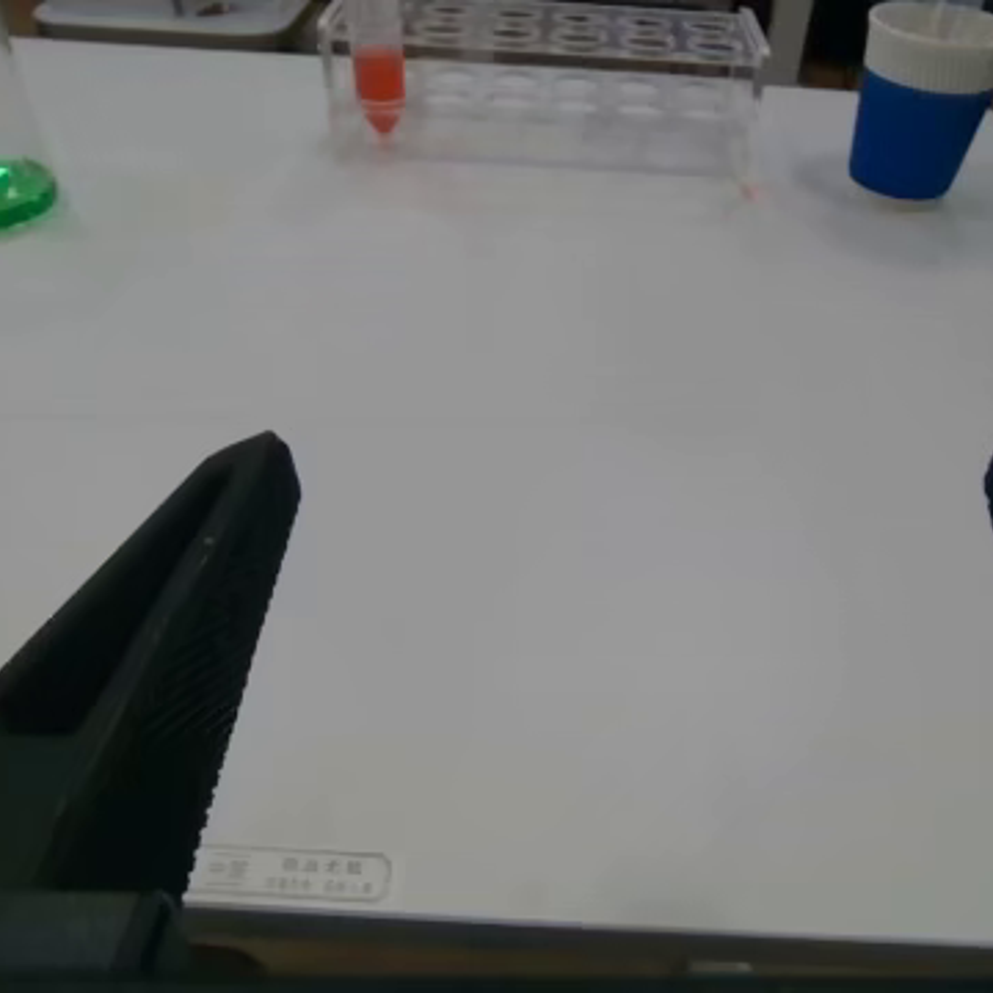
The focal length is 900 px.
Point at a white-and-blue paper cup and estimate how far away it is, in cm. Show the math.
Location: (941, 45)
Edges: (862, 93), (985, 110)
Span in the image = √((985 - 862)² + (110 - 93)²) = 124 px
Physical span ≈ 6.3 cm
Depth = focal length × physical span / span in the image = 900 × 6.3 / 124 = 45.7 cm
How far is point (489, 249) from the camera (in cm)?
44.6
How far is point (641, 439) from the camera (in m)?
0.347
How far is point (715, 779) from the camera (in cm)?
24.5
